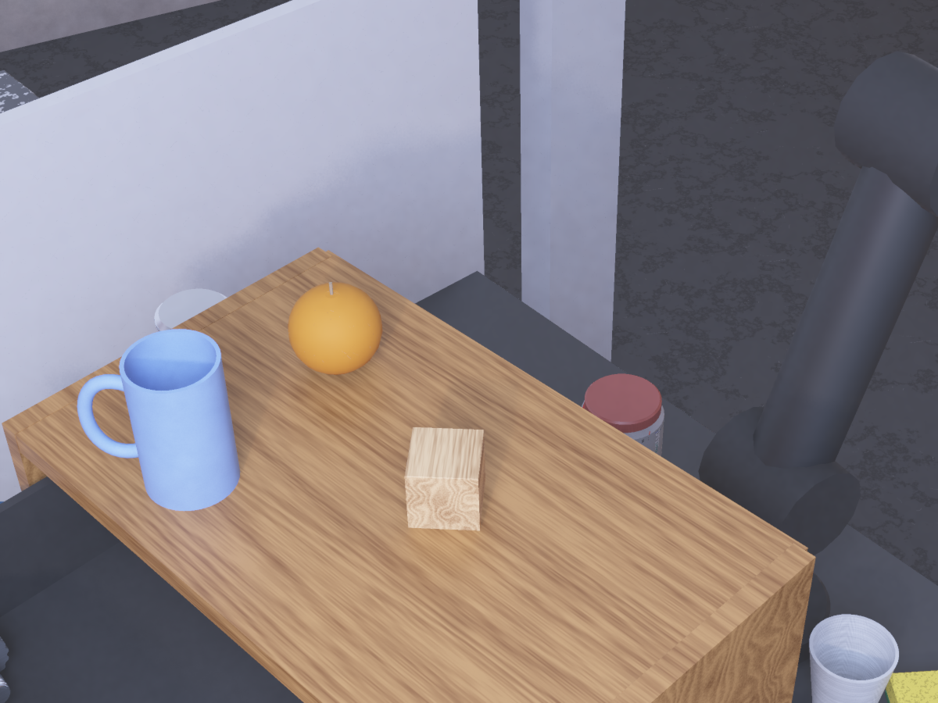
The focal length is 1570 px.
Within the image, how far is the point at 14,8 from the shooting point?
429.2cm

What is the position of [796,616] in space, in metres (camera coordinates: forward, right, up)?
(1.048, 0.219, -0.177)

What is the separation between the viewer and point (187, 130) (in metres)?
1.59

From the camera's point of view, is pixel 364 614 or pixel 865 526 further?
pixel 865 526

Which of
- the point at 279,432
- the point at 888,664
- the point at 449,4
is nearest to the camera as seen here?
the point at 279,432

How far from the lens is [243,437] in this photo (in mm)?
1128

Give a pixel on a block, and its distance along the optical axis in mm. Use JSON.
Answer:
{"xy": [445, 479], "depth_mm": 1022}

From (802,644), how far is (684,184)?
93.39 inches

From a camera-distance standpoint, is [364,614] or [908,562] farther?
[908,562]

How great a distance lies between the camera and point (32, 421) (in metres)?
1.15

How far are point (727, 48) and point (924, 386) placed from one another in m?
1.42

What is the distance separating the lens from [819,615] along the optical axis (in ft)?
4.94

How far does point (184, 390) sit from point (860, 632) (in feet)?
2.42

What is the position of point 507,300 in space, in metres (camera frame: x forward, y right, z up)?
(1.955, 0.048, 0.064)

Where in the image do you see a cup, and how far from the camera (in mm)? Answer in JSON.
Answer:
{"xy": [851, 659], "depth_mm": 1466}

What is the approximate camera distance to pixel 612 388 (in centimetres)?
160.1

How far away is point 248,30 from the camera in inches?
62.27

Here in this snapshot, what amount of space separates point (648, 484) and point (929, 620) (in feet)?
1.94

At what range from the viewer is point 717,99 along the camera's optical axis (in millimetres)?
4047
